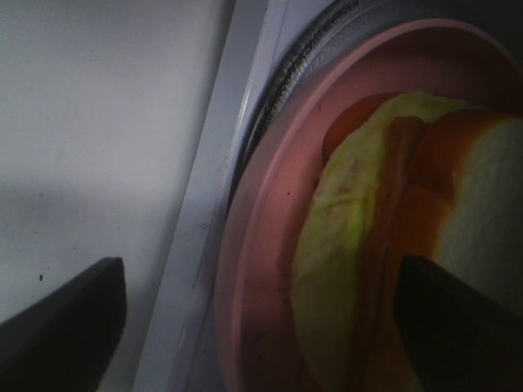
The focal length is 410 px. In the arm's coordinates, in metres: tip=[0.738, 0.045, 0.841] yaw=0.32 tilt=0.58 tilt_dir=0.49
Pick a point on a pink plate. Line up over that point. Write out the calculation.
Pink plate: pixel (438, 56)
Where the gripper would land: (240, 269)
Gap right in the image: about 0.118 m
Gap up in the image: about 0.067 m
Image right, in the arm's axes = (cos(yaw), sin(yaw)) = (cos(0.32), sin(0.32)) = (0.949, 0.315)
Image up, in the arm's axes = (-sin(yaw), cos(yaw)) = (-0.315, 0.949)
Move = gap right * image right + gap up * image up = 0.118 * (0.949, 0.315) + 0.067 * (-0.315, 0.949) = (0.091, 0.101) m
Target = tip + move = (0.738, 0.045) + (0.091, 0.101) = (0.829, 0.146) m
Distance to move = sqrt(0.091^2 + 0.101^2) = 0.136 m
Lined up already (within 0.02 m)? 0.136 >= 0.02, so no
